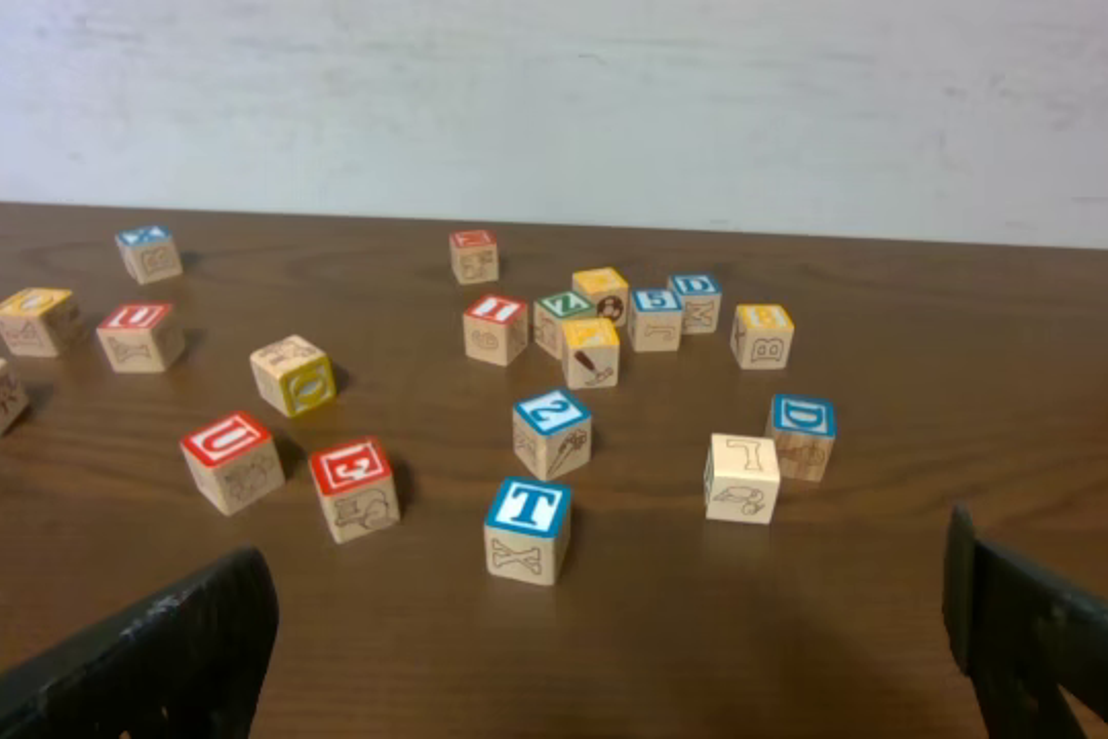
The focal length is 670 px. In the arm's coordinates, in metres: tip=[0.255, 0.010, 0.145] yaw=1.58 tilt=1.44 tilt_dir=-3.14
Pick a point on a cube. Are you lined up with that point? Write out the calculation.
Cube: pixel (526, 526)
Going straight down, the gripper lands: below the picture
Offset right in the picture: about -0.030 m
Offset up in the picture: about 0.132 m
Picture right, in the arm's axes = (cos(yaw), sin(yaw)) = (cos(1.58), sin(1.58)) = (-0.009, 1.000)
Picture up, in the arm's axes = (-sin(yaw), cos(yaw)) = (-1.000, -0.009)
Move = offset right * picture right + offset up * picture up = -0.030 * (-0.009, 1.000) + 0.132 * (-1.000, -0.009) = (-0.132, -0.031) m
Goal = tip + move = (0.255, 0.010) + (-0.132, -0.031) = (0.123, -0.021) m
Distance to move = sqrt((-0.132)^2 + (-0.031)^2) = 0.136 m
Lined up (within 0.02 m)? 0.136 >= 0.02, so no
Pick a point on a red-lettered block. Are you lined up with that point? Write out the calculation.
Red-lettered block: pixel (230, 452)
Going straight down, the gripper lands: below the picture
Offset right in the picture: about -0.166 m
Offset up in the picture: about 0.169 m
Picture right, in the arm's axes = (cos(yaw), sin(yaw)) = (cos(1.58), sin(1.58)) = (-0.009, 1.000)
Picture up, in the arm's axes = (-sin(yaw), cos(yaw)) = (-1.000, -0.009)
Move = offset right * picture right + offset up * picture up = -0.166 * (-0.009, 1.000) + 0.169 * (-1.000, -0.009) = (-0.168, -0.168) m
Goal = tip + move = (0.255, 0.010) + (-0.168, -0.168) = (0.087, -0.158) m
Distance to move = sqrt((-0.168)^2 + (-0.168)^2) = 0.238 m
Lined up (within 0.02 m)? 0.238 >= 0.02, so no
